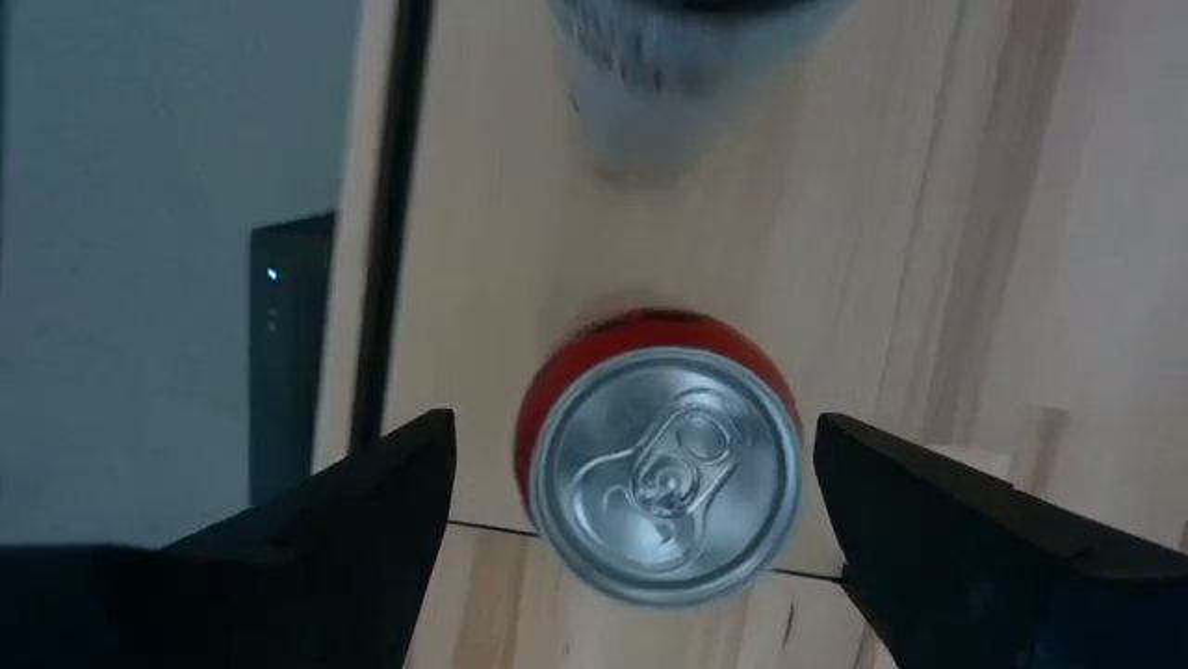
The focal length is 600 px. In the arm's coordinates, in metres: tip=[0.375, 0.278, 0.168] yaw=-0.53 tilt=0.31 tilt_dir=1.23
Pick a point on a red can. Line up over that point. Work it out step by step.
Red can: pixel (671, 472)
Spot straight below the gripper: (653, 445)
Offset right in the picture ~ 0.003 m
Offset up in the picture ~ -0.005 m
Picture right, in the arm's axes = (cos(yaw), sin(yaw)) = (cos(-0.53), sin(-0.53)) = (0.863, -0.506)
Picture up, in the arm's axes = (-sin(yaw), cos(yaw)) = (0.506, 0.863)
Move = offset right * picture right + offset up * picture up = 0.003 * (0.863, -0.506) + (-0.005) * (0.506, 0.863) = (0.000, -0.006) m
New position = tip + move = (0.375, 0.278) + (0.000, -0.006) = (0.375, 0.272) m
Length of the move = sqrt(0.000**2 + (-0.006)**2) = 0.006 m
Already lined up (within 0.02 m)? 0.006 < 0.02, so yes
